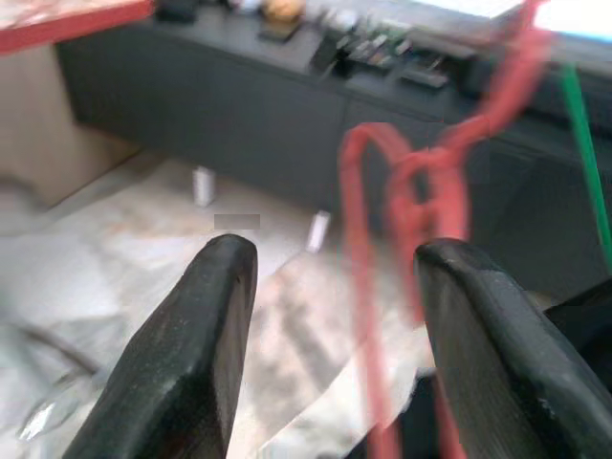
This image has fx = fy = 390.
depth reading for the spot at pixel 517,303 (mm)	67
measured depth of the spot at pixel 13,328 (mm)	781
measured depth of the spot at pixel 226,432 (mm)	70
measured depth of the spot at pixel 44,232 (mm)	1012
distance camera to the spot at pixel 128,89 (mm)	919
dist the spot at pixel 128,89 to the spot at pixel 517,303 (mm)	1032
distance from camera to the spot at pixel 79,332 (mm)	839
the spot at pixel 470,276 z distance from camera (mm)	74
